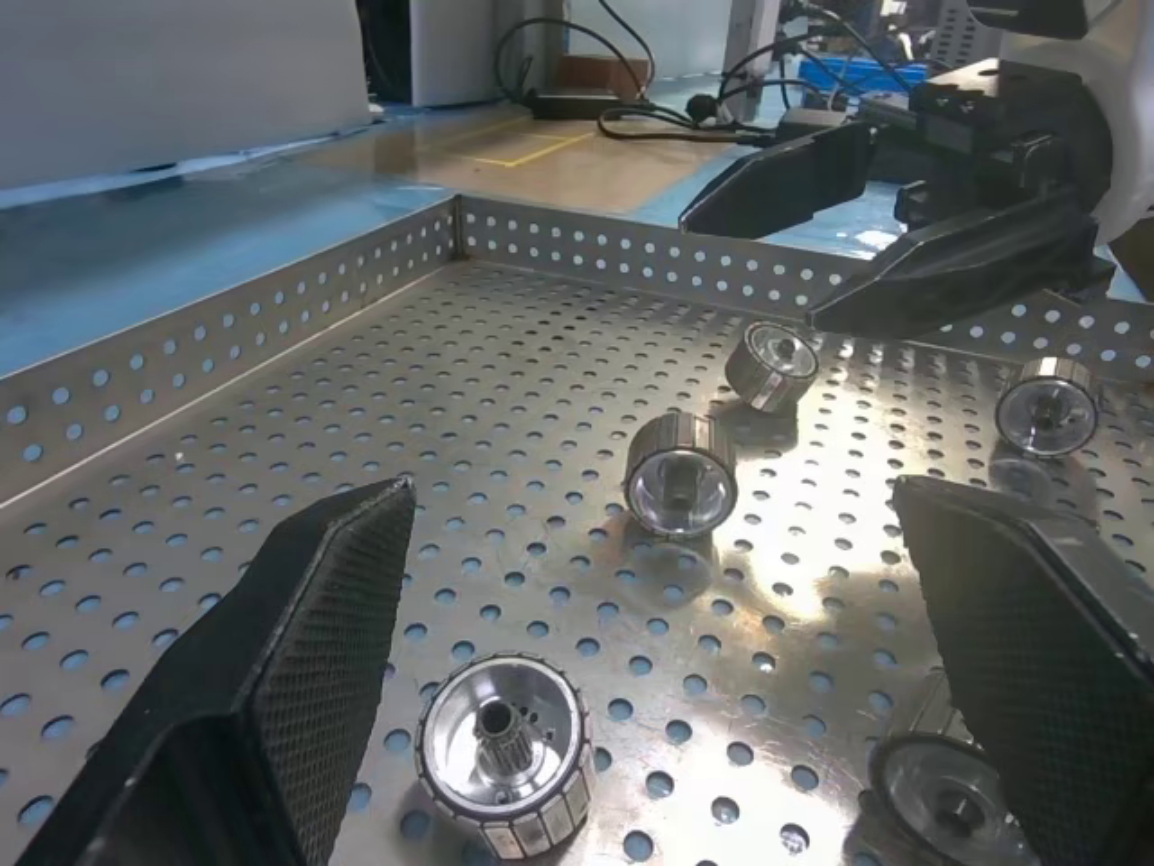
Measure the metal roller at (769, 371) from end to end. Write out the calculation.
Actual span ≈ 3.6 cm
Opposite edges: (749, 405), (792, 334)
Apparent span = √((792 - 749)² + (405 - 334)²) = 83 px
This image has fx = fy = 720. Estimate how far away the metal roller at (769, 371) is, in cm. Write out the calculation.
Depth = focal length × actual span / apparent span = 720 × 3.6 / 83 = 31.2 cm
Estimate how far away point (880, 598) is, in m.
0.206
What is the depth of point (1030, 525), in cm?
7.6
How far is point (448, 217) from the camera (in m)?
0.438
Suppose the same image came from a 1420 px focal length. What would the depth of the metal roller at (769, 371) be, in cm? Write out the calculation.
Depth = focal length × actual span / apparent span = 1420 × 3.6 / 83 = 61.6 cm
